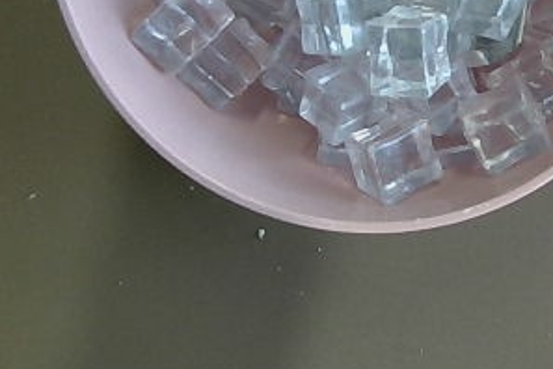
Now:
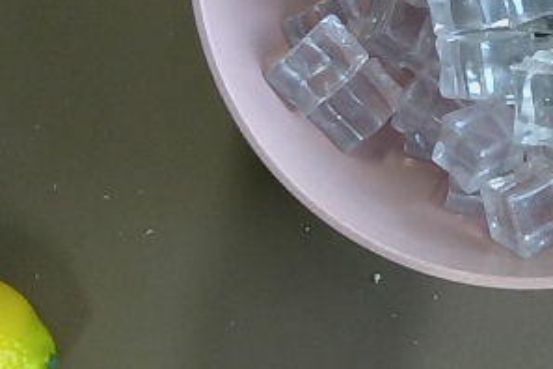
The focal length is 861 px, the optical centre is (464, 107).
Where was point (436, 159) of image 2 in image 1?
[303, 114]
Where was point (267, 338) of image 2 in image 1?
[155, 296]
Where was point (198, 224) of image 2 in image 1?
[81, 187]
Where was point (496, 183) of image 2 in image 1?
[360, 135]
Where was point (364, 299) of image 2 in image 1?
[250, 254]
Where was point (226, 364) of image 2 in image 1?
[115, 323]
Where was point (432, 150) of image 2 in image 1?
[299, 105]
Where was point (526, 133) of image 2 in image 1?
[384, 85]
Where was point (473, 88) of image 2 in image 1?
[331, 44]
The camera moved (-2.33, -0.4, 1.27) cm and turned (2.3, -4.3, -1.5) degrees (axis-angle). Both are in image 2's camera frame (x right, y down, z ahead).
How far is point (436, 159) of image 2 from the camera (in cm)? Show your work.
Same point in image 1: (303, 114)
Lens distortion: small
With the camera's turn undone = (303, 114) rotated by (-2.3, 4.3, 1.5) degrees = (368, 145)
Disparity in x = 368 - 436 = -68 px
Pixels from centre = 368 - 464 = -96 px
Depth = (focal length * move right - pixels from centre * move ahead) / disparity = (861 * (-2.33) - (-96) * 1.27) / (-68) = (-2006.13 - (-121.92)) / (-68) = -1884.21 / (-68) = 27.7 cm
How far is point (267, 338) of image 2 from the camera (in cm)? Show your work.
Same point in image 1: (155, 296)
Lens distortion: small
With the camera's turn undone = (155, 296) rotated by (-2.3, 4.3, 1.5) degrees = (218, 320)
Disparity in x = 218 - 267 = -49 px
Pixels from centre = 218 - 464 = -246 px
Depth = (focal length * move right - pixels from centre * move ahead) / disparity = (861 * (-2.33) - (-246) * 1.27) / (-49) = (-2006.13 - (-312.42)) / (-49) = -1693.71 / (-49) = 34.6 cm
